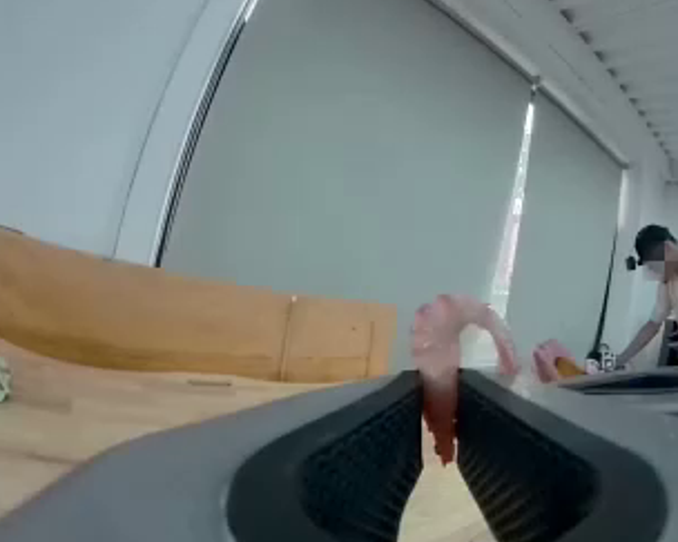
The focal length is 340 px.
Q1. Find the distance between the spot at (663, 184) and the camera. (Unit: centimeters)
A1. Maybe 261.2 cm.

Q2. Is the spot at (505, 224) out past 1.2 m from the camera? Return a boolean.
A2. True

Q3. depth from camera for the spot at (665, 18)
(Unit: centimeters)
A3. 105.4 cm.

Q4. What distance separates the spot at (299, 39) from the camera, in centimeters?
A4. 122.4 cm.

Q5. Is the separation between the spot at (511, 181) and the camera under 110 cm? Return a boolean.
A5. False

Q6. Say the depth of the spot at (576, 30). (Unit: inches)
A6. It's roughly 61.6 in from the lens.

